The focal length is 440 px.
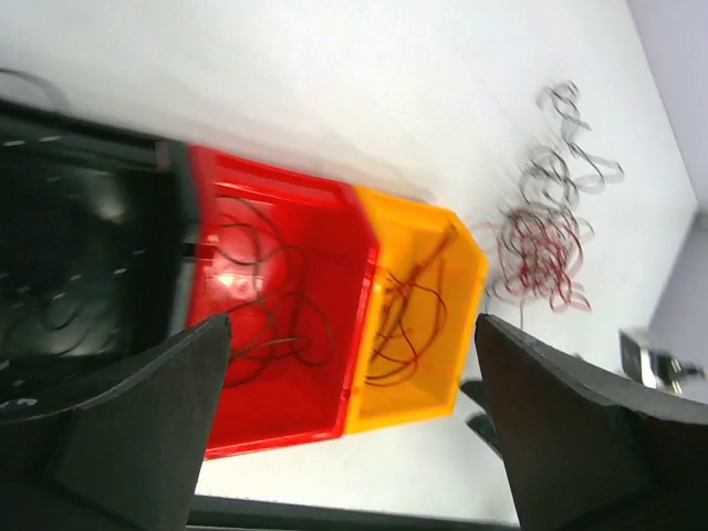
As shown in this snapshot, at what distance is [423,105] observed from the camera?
0.385 meters

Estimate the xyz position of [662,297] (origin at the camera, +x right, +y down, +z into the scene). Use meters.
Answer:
(0.627, 0.050, 0.883)

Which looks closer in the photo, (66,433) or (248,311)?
(66,433)

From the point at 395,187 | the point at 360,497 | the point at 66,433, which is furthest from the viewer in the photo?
the point at 360,497

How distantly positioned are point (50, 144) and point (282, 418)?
0.680ft

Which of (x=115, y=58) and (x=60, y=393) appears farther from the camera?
(x=115, y=58)

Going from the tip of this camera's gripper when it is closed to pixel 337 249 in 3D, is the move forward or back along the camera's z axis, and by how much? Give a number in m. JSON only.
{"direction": "forward", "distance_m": 0.158}

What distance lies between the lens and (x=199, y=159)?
9.44 inches

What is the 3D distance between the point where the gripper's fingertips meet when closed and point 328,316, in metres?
0.167

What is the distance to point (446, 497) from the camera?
21.47 inches

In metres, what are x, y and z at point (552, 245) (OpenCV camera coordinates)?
(0.255, -0.036, 0.563)

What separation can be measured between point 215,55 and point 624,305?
76.3 cm

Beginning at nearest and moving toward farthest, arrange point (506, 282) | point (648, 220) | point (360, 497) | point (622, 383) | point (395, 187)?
point (622, 383), point (395, 187), point (360, 497), point (506, 282), point (648, 220)

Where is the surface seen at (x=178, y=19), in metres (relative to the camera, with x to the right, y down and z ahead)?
(-0.108, -0.152, 0.259)

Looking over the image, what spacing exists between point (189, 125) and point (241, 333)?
0.149m

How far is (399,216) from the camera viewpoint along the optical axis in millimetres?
332

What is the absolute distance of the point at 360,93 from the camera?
0.344 m

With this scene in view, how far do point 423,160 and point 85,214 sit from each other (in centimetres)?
27.4

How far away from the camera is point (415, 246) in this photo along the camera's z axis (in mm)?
400

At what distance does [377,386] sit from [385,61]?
27.0cm

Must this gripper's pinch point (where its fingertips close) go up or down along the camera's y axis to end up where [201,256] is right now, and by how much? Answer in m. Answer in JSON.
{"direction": "up", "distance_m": 0.025}

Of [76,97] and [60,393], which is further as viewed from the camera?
[76,97]

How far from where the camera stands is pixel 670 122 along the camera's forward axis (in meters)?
0.710

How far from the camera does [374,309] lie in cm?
29.6

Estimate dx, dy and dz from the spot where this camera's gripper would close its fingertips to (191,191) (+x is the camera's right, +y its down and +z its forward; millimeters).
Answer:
(-83, -58, 72)

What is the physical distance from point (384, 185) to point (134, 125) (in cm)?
19.9

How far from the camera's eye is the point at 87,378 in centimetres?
9.0
